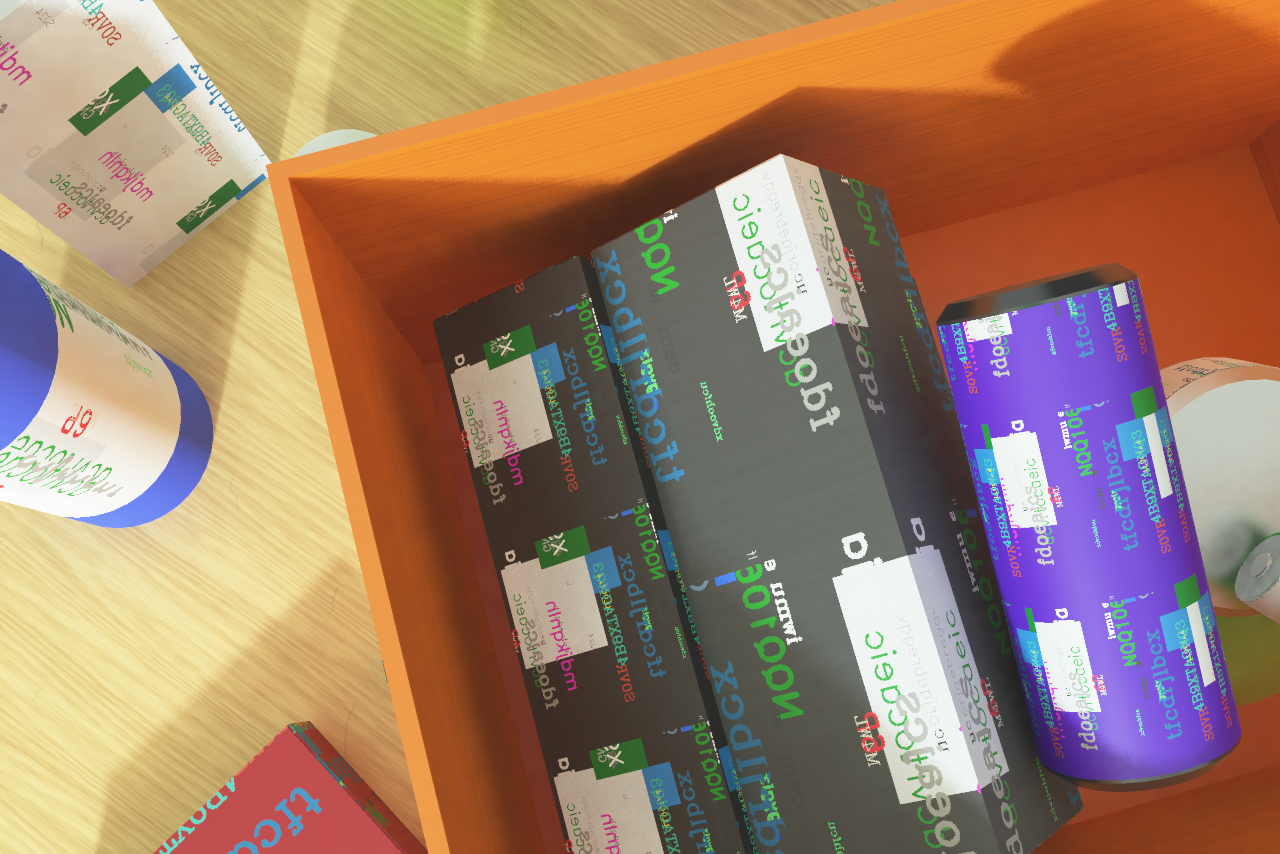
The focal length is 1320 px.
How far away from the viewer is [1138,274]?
56.6 centimetres

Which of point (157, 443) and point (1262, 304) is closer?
point (157, 443)

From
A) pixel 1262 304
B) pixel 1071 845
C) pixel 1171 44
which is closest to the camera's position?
pixel 1171 44

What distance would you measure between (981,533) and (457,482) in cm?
23.7

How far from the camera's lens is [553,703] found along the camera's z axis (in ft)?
1.30

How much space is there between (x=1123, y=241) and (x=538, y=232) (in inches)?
10.81

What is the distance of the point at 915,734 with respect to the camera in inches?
13.64

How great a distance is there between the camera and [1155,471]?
1.102 feet

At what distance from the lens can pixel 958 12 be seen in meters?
0.36

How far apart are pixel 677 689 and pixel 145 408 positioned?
0.763 ft

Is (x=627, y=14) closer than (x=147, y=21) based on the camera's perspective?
No

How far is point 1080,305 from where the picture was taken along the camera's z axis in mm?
330

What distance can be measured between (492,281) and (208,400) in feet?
0.53

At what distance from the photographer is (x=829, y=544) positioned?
36.0cm

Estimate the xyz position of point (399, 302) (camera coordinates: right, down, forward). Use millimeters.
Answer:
(-86, -44, 471)

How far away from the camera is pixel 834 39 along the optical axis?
356 millimetres

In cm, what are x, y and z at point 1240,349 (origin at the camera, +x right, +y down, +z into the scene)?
(25.4, -3.3, 56.0)
